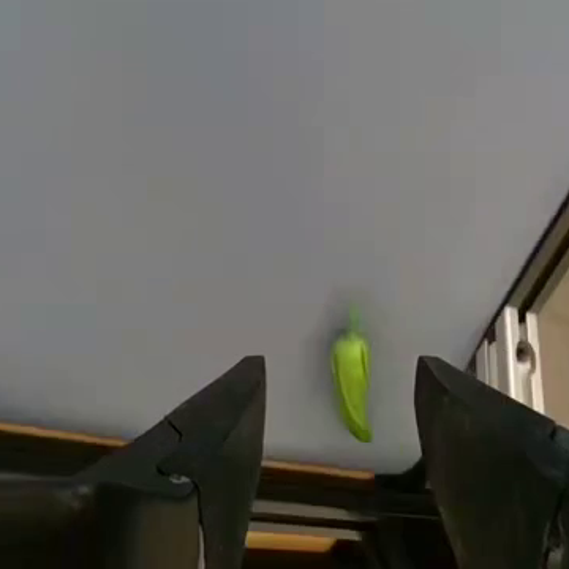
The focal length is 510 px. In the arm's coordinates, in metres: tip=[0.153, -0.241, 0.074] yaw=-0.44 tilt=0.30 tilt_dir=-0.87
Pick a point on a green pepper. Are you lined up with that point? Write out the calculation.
Green pepper: at (351, 384)
Spot straight below the gripper: (242, 237)
Error right in the image ≈ 0.040 m
Error up in the image ≈ -0.064 m
Image right, in the arm's axes = (cos(yaw), sin(yaw)) = (cos(-0.44), sin(-0.44)) = (0.905, -0.426)
Image up, in the arm's axes = (-sin(yaw), cos(yaw)) = (0.426, 0.905)
Move = error right × image right + error up × image up = 0.040 × (0.905, -0.426) + (-0.064) × (0.426, 0.905) = (0.009, -0.075) m
Target = tip + move = (0.153, -0.241) + (0.009, -0.075) = (0.162, -0.316) m
Distance to move = √(0.009² + (-0.075)²) = 0.076 m
Lined up (within 0.02 m)? 0.076 ≥ 0.02, so no
